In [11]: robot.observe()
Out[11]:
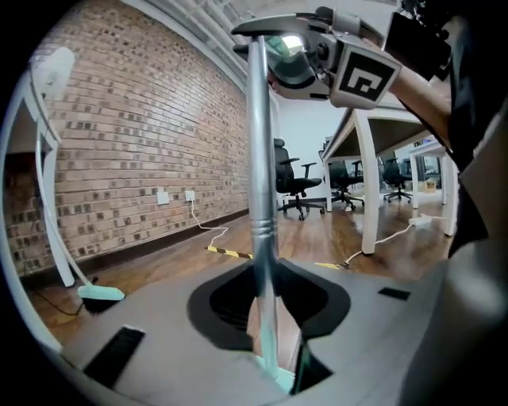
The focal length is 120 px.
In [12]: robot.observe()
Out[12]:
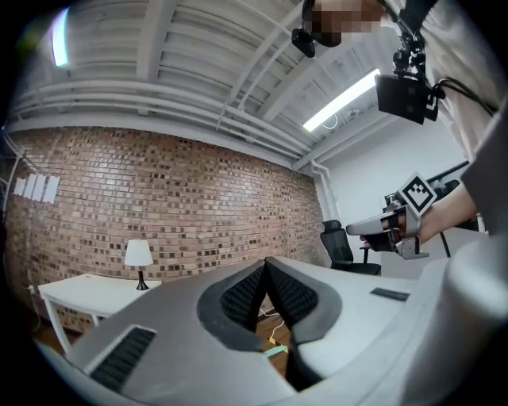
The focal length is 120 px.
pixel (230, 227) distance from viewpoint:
128.7 cm
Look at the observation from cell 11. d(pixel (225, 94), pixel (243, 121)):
56.0 cm
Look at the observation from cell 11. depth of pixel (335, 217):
114.3 cm
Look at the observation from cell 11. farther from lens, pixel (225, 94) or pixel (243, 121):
Pixel (243, 121)
